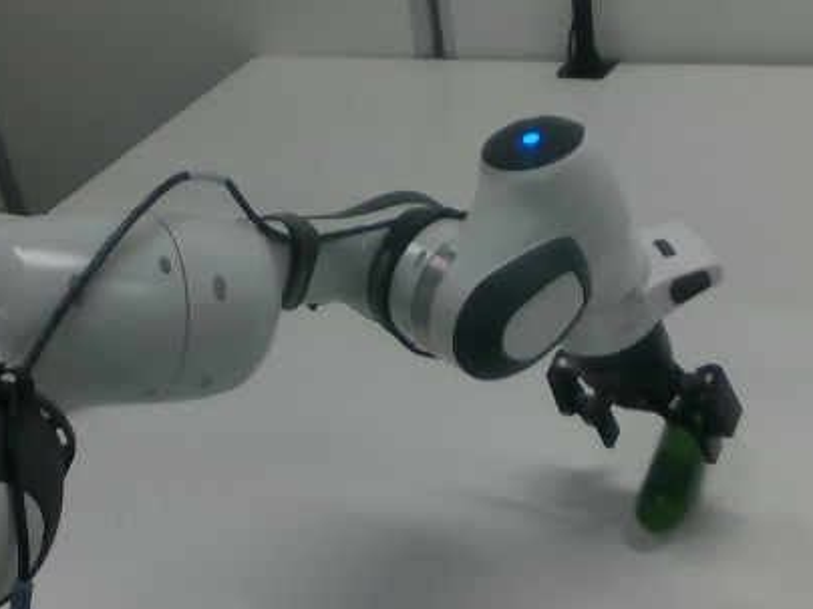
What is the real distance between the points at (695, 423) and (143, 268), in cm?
51.3
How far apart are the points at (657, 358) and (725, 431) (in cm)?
8.9
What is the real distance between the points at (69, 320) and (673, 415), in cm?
53.0
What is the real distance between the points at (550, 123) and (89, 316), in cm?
35.8
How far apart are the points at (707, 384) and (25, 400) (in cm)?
54.6
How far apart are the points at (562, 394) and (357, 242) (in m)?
0.261
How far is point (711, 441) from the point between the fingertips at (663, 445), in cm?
5.8
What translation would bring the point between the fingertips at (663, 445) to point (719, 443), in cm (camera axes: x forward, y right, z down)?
-5.0, 3.2, -0.7
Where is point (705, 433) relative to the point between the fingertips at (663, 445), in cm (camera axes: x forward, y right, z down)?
-6.6, 1.5, -1.6
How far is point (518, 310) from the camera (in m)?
0.788
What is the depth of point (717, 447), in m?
0.981
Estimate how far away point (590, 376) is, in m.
0.935
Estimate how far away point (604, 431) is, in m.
1.038
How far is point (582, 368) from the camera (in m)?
0.936
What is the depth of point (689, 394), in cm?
96.9
